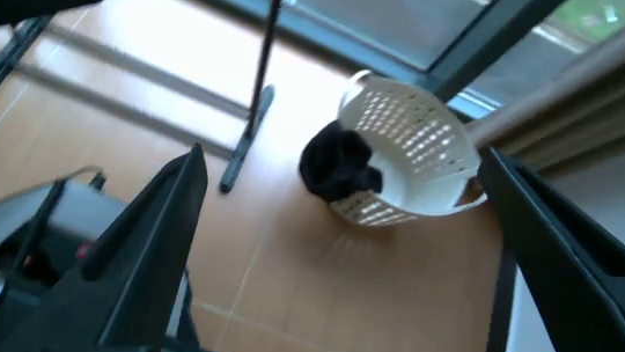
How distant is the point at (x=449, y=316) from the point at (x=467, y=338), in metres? Just about 0.083m.
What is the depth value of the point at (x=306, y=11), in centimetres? The point at (x=306, y=11) sits about 132.4cm away.
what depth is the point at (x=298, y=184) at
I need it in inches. The camera is 45.4in from the point at (x=298, y=184).
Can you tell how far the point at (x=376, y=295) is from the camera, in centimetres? That's 110.1cm.
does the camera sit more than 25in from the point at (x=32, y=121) Yes.
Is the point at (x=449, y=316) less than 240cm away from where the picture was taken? Yes.
